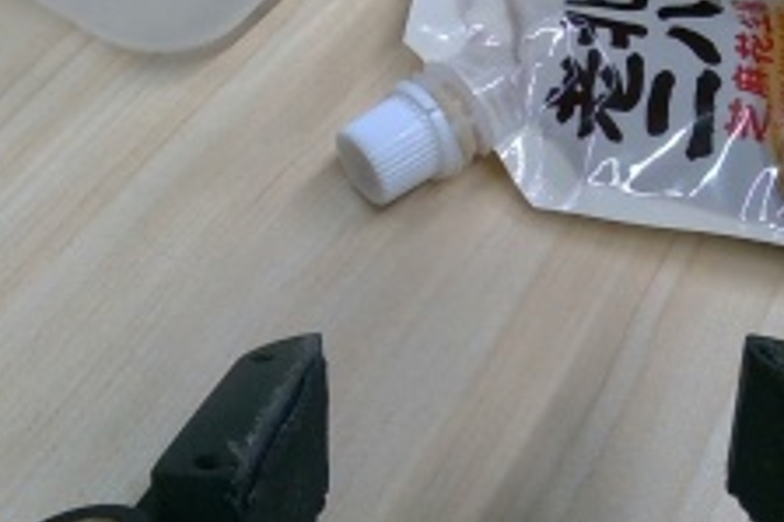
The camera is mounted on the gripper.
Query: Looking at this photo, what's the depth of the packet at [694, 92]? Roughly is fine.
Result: ~16 cm.
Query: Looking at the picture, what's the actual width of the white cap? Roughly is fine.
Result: ~2 cm.
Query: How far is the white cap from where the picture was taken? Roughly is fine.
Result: ~15 cm.
